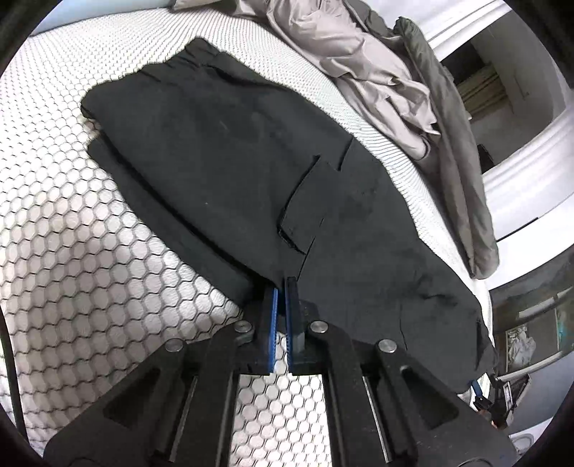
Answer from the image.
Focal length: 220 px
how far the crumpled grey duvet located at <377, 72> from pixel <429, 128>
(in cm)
Straight line: 24.4 cm.
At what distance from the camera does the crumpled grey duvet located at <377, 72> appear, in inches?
It's roughly 18.3 in from the lens.
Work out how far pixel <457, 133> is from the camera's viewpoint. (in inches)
Around 19.4 in.
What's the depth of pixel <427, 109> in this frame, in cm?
50.8 cm or so.
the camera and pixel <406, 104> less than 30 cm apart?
no
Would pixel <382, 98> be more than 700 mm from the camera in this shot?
no
